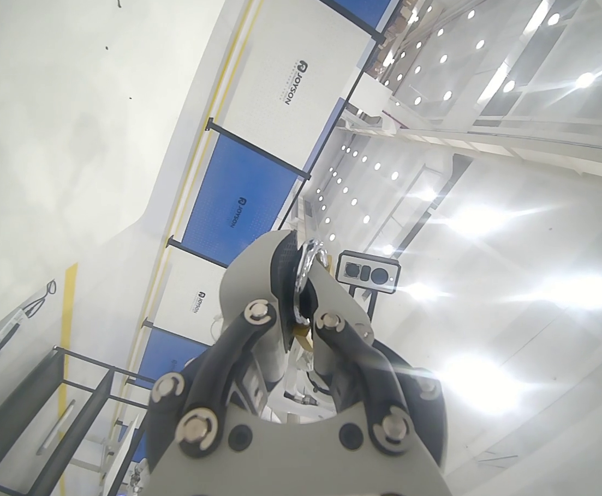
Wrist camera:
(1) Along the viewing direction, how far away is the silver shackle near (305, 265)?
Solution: ~11.6 centimetres
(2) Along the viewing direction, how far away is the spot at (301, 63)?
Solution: ~252.1 centimetres
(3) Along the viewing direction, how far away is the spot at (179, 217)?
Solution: ~317.9 centimetres
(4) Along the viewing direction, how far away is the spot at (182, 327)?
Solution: ~402.6 centimetres
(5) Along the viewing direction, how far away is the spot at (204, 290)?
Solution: ~373.0 centimetres
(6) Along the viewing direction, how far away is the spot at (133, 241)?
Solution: ~230.2 centimetres
